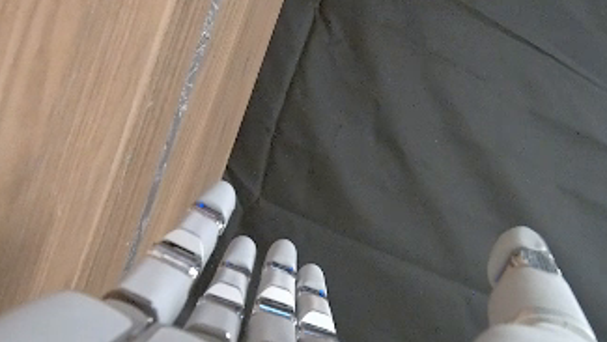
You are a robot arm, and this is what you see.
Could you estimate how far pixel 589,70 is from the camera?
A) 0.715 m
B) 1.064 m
A) 0.715 m
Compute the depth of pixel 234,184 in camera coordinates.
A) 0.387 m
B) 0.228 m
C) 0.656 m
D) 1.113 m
C) 0.656 m
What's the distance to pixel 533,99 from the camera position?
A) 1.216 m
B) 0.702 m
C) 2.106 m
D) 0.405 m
B) 0.702 m
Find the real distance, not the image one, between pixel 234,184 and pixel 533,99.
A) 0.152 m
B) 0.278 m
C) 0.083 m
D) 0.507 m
D) 0.507 m
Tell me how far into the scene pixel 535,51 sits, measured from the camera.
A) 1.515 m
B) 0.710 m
B) 0.710 m
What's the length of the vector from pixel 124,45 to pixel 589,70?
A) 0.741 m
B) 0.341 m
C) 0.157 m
A) 0.741 m
